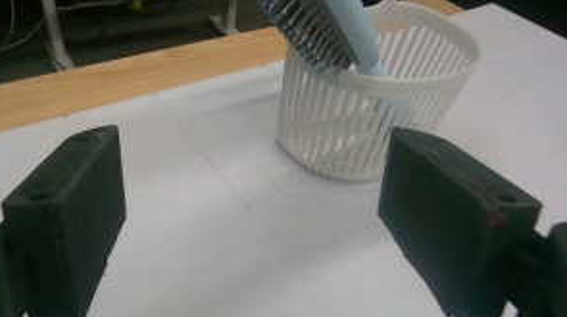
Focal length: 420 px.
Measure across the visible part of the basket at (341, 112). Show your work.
Physical span ~ 15.7 cm
Edge pixels: (290, 154), (439, 15)
Span in pixels = sqrt((439 - 290)**2 + (154 - 15)**2) = 204 px
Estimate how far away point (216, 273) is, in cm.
25.2
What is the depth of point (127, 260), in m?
0.252
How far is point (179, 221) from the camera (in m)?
0.276
